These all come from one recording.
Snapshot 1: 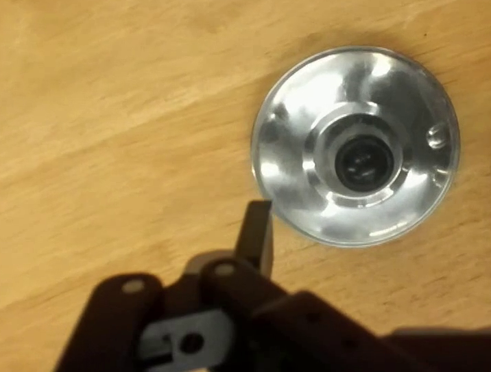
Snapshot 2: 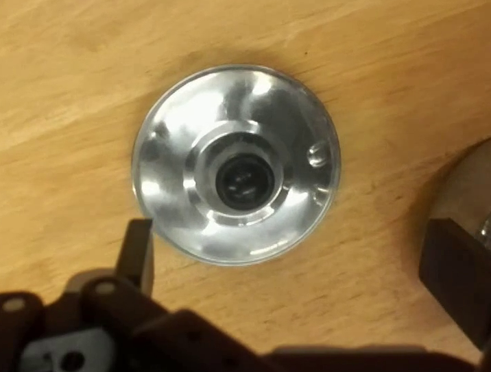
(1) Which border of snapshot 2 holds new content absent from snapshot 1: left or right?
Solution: right
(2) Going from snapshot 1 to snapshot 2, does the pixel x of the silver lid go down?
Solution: yes
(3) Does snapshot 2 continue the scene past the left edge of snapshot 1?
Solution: no
